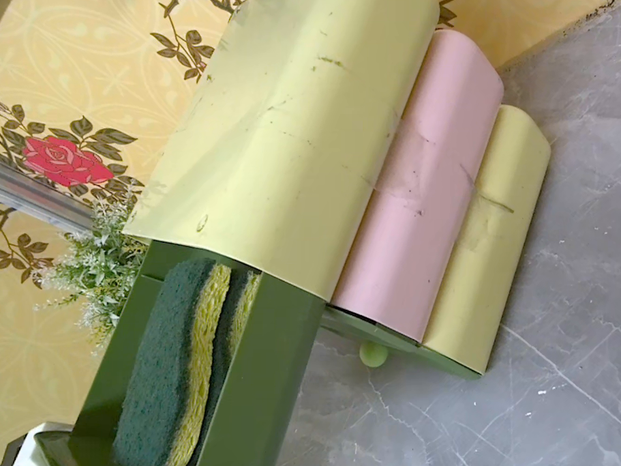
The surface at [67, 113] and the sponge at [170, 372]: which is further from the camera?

The surface at [67, 113] sits farther back.

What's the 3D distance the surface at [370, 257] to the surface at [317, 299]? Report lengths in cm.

approx 4.2 centimeters

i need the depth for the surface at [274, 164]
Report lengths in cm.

Somewhere near 24.2 centimeters.

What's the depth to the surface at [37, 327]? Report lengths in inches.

Approximately 33.7 inches.

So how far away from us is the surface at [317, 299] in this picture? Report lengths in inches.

9.9 inches, roughly.

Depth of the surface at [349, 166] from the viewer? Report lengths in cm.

Close to 25.6 centimeters.

